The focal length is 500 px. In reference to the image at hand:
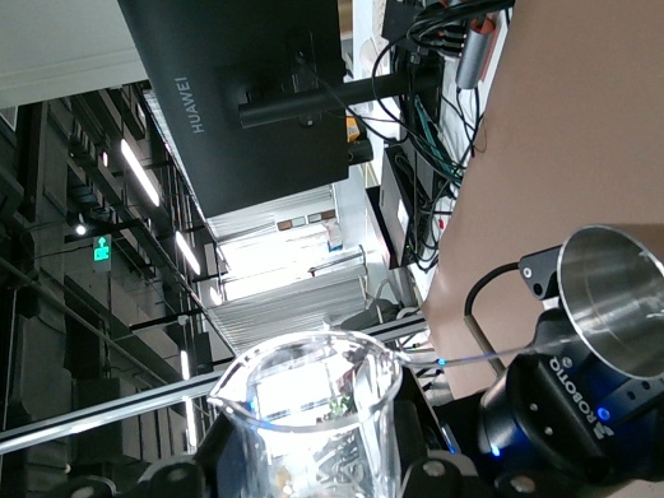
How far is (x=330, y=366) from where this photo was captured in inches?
6.36

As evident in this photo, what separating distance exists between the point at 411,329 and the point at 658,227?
113.4 cm

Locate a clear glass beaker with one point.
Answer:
[316, 441]

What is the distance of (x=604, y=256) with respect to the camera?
6.78 inches

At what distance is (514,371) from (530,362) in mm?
10

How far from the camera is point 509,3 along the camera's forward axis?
20.41 inches

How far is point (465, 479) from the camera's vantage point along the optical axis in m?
0.12

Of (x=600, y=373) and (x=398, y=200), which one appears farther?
(x=398, y=200)

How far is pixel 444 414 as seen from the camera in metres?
0.29

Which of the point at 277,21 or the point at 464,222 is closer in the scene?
the point at 277,21

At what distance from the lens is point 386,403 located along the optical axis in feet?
0.45

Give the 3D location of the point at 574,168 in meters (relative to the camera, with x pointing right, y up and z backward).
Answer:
(0.242, 0.080, -0.479)

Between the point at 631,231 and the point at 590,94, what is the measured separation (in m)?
0.35

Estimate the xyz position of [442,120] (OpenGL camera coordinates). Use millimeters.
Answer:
(190, 221, -835)

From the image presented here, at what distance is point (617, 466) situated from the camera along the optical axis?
0.21m

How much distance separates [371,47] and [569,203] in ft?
2.56

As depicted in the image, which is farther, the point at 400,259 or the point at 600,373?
the point at 400,259

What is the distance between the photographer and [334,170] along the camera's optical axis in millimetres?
1027
